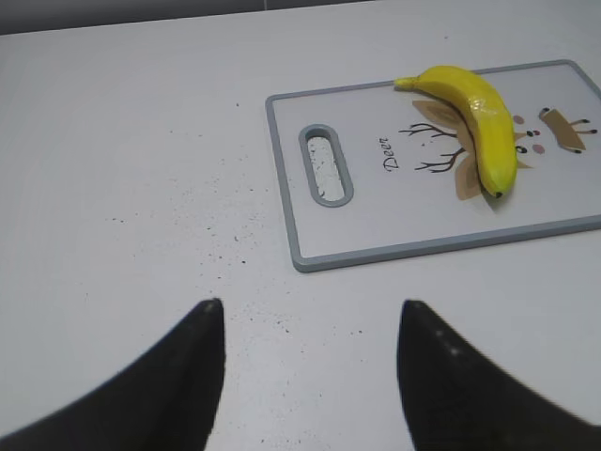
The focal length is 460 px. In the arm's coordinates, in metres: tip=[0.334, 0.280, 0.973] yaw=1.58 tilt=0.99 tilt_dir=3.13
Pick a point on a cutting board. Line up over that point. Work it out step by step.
Cutting board: pixel (310, 255)
Spot straight below the gripper: below the picture
Gap right in the picture ~ 0.009 m
Gap up in the picture ~ 0.147 m
Picture right, in the arm's axes = (cos(yaw), sin(yaw)) = (cos(1.58), sin(1.58)) = (-0.009, 1.000)
Picture up, in the arm's axes = (-sin(yaw), cos(yaw)) = (-1.000, -0.009)
Move = gap right * picture right + gap up * picture up = 0.009 * (-0.009, 1.000) + 0.147 * (-1.000, -0.009) = (-0.147, 0.008) m
Goal = tip + move = (0.334, 0.280) + (-0.147, 0.008) = (0.187, 0.288) m
Length of the move = sqrt((-0.147)**2 + 0.008**2) = 0.147 m
Lined up before the move (within 0.02 m)? 0.147 >= 0.02, so no
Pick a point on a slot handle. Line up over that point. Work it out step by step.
Slot handle: pixel (326, 164)
Spot straight below the gripper: below the picture
Gap right in the picture ~ 0.024 m
Gap up in the picture ~ 0.248 m
Picture right, in the arm's axes = (cos(yaw), sin(yaw)) = (cos(1.58), sin(1.58)) = (-0.009, 1.000)
Picture up, in the arm's axes = (-sin(yaw), cos(yaw)) = (-1.000, -0.009)
Move = gap right * picture right + gap up * picture up = 0.024 * (-0.009, 1.000) + 0.248 * (-1.000, -0.009) = (-0.248, 0.022) m
Goal = tip + move = (0.334, 0.280) + (-0.248, 0.022) = (0.086, 0.302) m
Length of the move = sqrt((-0.248)**2 + 0.022**2) = 0.249 m
Lined up before the move (within 0.02 m)? 0.249 >= 0.02, so no
